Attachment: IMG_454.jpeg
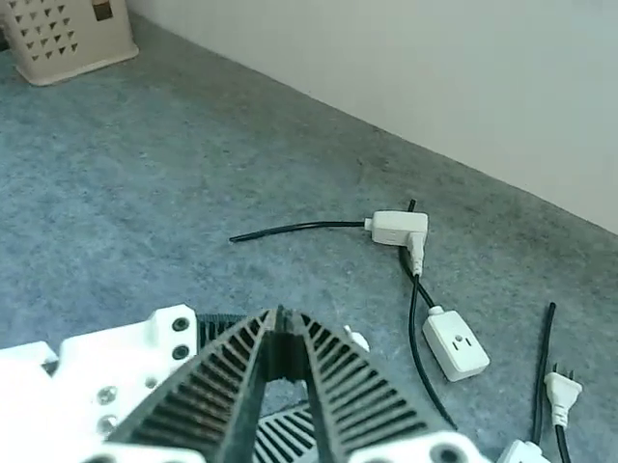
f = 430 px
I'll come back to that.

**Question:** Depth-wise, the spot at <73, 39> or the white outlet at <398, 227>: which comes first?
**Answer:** The white outlet at <398, 227> is the nearer one.

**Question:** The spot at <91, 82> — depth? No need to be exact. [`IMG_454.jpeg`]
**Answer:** Its depth is about 22 in.

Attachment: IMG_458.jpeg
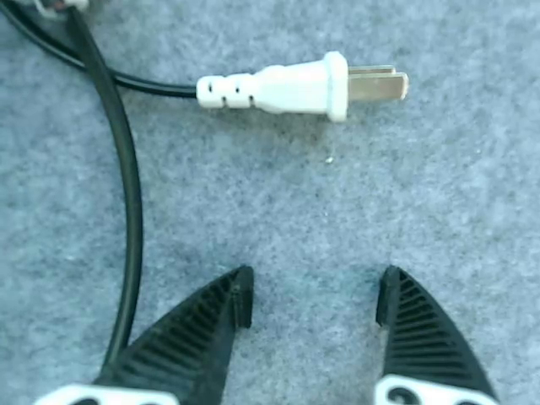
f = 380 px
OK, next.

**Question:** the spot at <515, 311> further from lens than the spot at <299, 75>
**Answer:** yes

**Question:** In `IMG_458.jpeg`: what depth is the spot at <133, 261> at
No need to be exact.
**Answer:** It's about 4 in away.

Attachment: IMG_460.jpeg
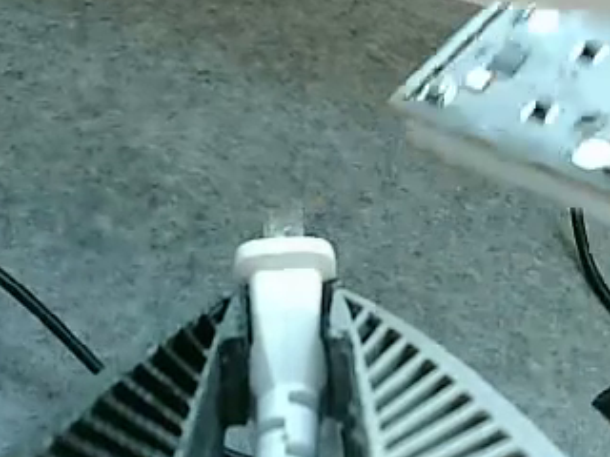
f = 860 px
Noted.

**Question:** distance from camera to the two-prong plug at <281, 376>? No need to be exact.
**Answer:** Depth: 5 in.

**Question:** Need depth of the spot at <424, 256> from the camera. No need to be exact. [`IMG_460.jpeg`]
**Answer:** Its depth is about 13 in.

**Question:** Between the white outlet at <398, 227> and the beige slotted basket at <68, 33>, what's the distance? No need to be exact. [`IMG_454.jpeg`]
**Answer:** Roughly 18 in.

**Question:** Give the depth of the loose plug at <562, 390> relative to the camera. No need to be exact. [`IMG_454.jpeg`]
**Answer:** Close to 12 in.

